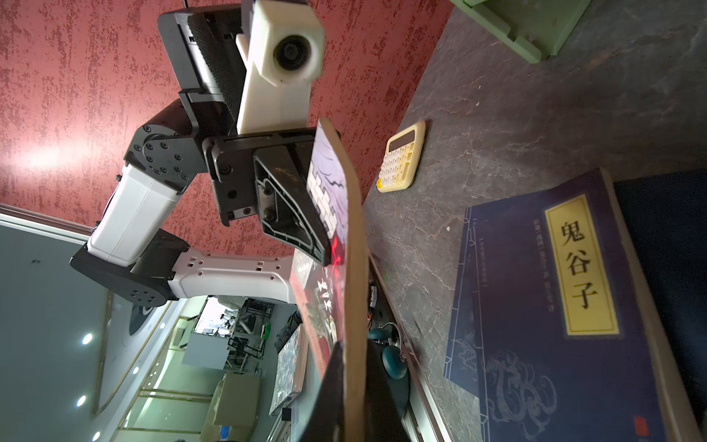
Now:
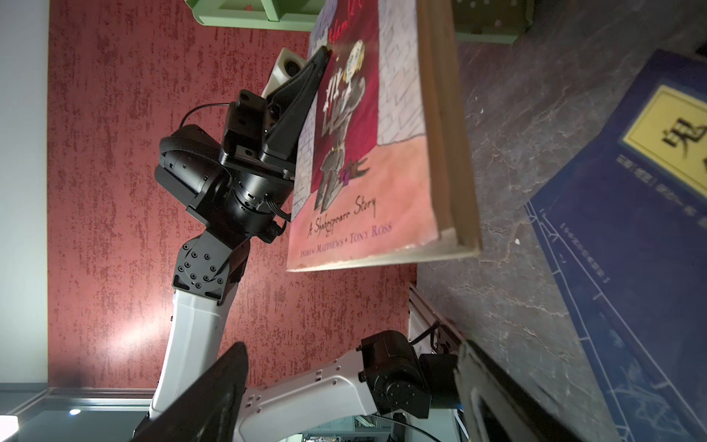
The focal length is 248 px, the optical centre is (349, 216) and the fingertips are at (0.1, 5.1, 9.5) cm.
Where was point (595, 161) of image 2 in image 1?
[522, 213]
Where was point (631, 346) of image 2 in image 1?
[476, 324]
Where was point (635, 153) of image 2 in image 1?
[545, 224]
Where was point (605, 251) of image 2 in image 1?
[494, 270]
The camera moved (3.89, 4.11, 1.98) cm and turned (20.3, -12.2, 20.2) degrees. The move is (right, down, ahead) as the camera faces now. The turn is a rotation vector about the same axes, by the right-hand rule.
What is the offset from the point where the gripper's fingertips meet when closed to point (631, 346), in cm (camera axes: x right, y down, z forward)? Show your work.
Same point in image 1: (476, 324)
Lens distortion: small, but non-square pixels can throw off triangulation
Depth by eye ≈ 15.0 cm
Right of the camera ≈ 17.1 cm
Down from the camera ≈ 7.4 cm
Offset = (right, down, depth) - fingertips = (17.1, 7.4, 15.0) - (0.1, 5.1, 9.5) = (17.0, 2.3, 5.5) cm
Between the fingers? no
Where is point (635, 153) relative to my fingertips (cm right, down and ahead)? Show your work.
Same point in image 1: (545, 224)
Lens distortion: small
With the camera's turn undone = (545, 224) rotated by (-20.3, 12.2, -20.2) degrees = (661, 227)
Disparity in y = 227 - 153 = 74 px
Pixels from centre = 227 - 216 = 11 px
Depth = (focal length * move down - pixels from centre * move ahead) / disparity = (248 * 4.11 - 11 * 1.98) / 74 = (1019.28 - 21.78) / 74 = 997.5 / 74 = 13.5 cm
Right of the camera ≈ 15.7 cm
Down from the camera ≈ -3.2 cm
Offset = (right, down, depth) - fingertips = (15.7, -3.2, 13.5) - (0.1, 5.1, 9.5) = (15.6, -8.3, 4.0) cm
Between the fingers? no
